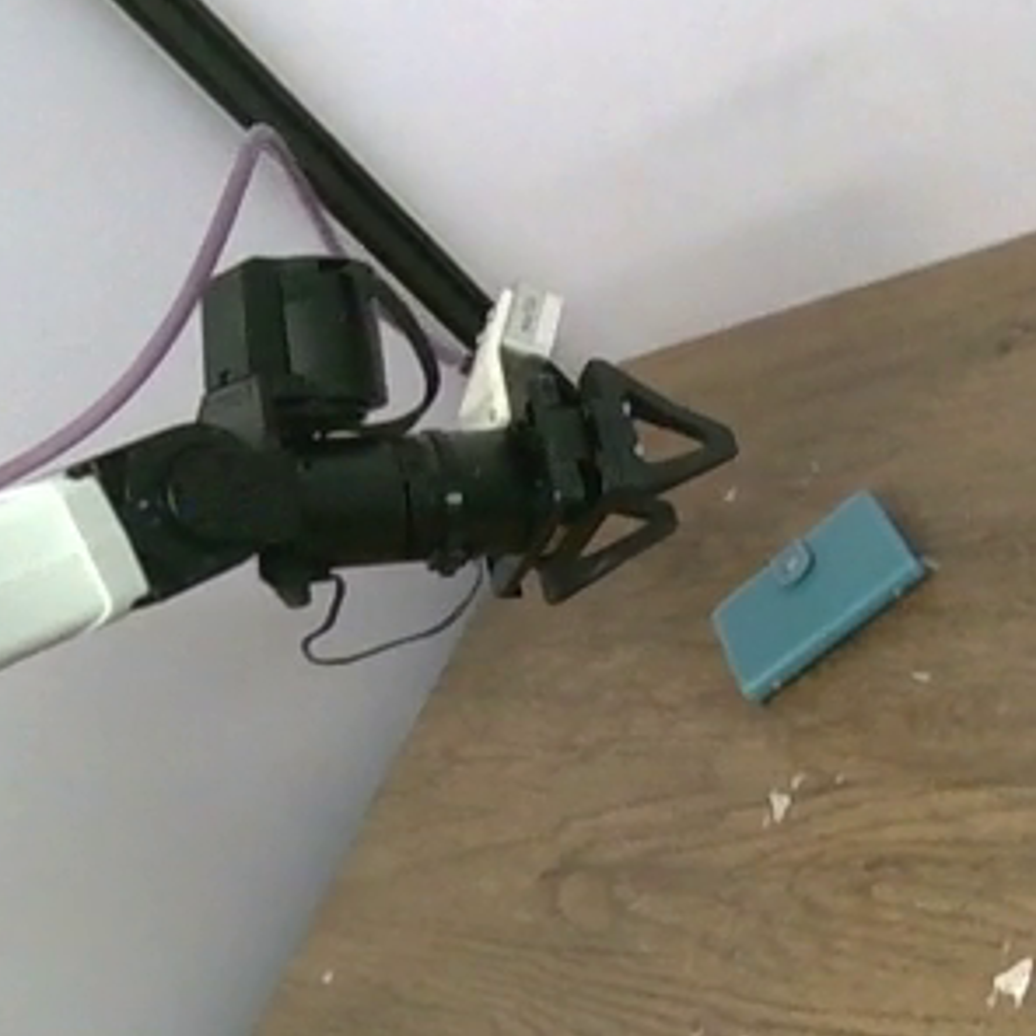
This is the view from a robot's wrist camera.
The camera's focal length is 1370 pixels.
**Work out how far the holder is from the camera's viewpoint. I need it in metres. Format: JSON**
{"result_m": 0.670}

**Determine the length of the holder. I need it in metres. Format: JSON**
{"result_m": 0.106}

